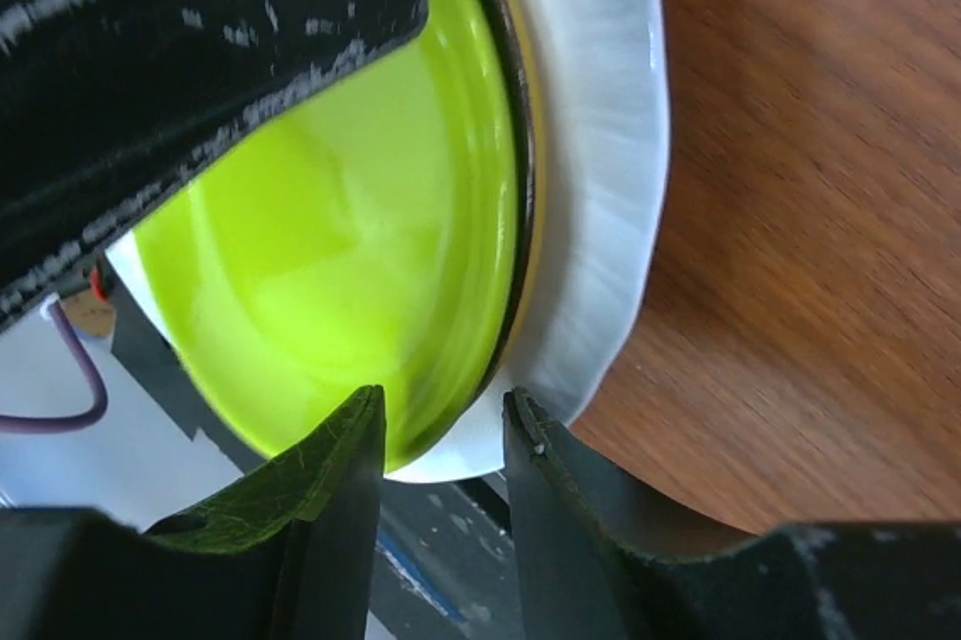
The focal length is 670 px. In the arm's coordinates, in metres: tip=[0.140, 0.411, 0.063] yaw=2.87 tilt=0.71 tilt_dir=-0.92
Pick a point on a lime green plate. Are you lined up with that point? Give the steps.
Lime green plate: pixel (335, 259)
Spot straight below the gripper: (441, 399)
Gap right in the image ≈ -0.046 m
Gap up in the image ≈ 0.018 m
Image right, in the arm's axes = (cos(yaw), sin(yaw)) = (cos(2.87), sin(2.87)) = (-0.963, 0.268)
Image up, in the arm's axes = (-sin(yaw), cos(yaw)) = (-0.268, -0.963)
Move = gap right × image right + gap up × image up = -0.046 × (-0.963, 0.268) + 0.018 × (-0.268, -0.963) = (0.039, -0.030) m
New position = tip + move = (0.140, 0.411) + (0.039, -0.030) = (0.179, 0.381) m
Distance to move = √(0.039² + (-0.030)²) = 0.049 m
Lined up (within 0.02 m)? 0.049 ≥ 0.02, so no
